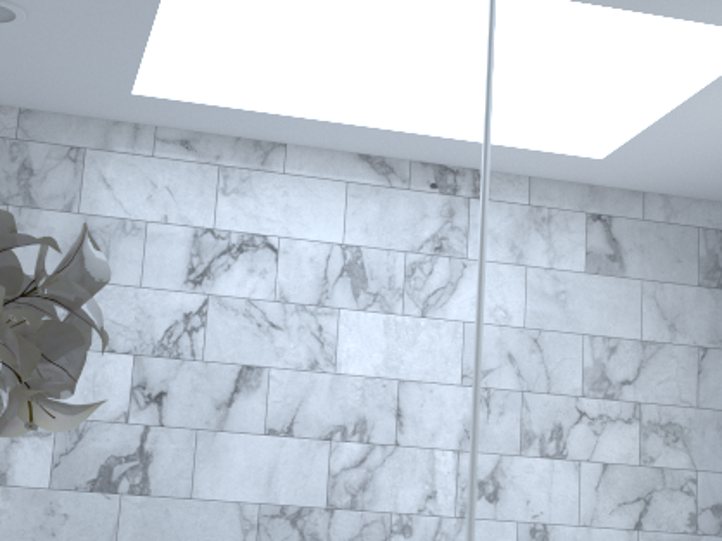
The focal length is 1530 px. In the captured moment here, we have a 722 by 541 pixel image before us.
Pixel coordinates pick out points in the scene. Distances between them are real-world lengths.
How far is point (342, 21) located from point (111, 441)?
2081 millimetres

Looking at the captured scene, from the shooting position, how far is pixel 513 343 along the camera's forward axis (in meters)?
6.11

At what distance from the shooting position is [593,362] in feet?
19.9

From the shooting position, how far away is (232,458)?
5808 millimetres

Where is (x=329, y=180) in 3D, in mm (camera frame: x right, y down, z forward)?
(-133, -379, 6468)

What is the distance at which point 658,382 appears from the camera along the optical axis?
6.04 meters

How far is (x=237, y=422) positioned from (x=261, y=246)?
2.62 ft

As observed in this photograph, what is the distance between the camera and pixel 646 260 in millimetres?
6342

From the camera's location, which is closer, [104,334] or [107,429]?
[104,334]

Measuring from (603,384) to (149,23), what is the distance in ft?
7.58

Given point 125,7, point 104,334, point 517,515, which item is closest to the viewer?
point 104,334

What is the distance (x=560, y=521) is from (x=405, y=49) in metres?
2.16

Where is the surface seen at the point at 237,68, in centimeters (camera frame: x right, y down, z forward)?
(-52, -85, 650)

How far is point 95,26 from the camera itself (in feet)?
20.3

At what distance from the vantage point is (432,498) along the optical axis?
573 cm

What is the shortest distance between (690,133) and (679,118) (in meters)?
0.10

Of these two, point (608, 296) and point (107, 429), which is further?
point (608, 296)

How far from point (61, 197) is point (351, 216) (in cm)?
119

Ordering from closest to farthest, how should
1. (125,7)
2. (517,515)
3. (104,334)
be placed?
(104,334)
(517,515)
(125,7)

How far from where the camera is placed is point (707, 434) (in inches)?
233

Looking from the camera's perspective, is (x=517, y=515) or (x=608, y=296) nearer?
(x=517, y=515)

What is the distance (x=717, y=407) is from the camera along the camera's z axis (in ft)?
19.7

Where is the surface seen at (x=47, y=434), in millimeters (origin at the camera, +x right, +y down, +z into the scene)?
(-1180, 619, 5850)
